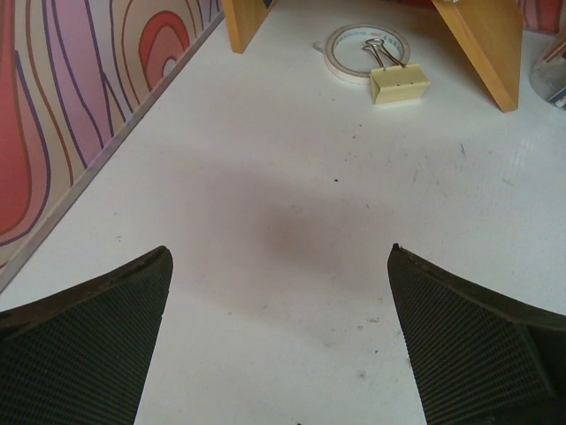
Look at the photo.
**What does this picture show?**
A white tabletop with a binder clip and a roll of tape near wooden supports, beside a wavy-patterned surface, with two dark gripper fingers in front.

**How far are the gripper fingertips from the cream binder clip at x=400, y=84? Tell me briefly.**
Looks like 26.0 cm.

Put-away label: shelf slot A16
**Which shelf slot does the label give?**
Slot A16

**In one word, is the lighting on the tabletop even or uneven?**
Uneven

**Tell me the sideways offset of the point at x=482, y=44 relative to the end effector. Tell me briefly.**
Looks like 17.7 cm right.

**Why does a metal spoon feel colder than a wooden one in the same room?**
Metal conducts heat away from your hand faster than wood does.

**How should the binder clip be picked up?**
Gently, by its solid body

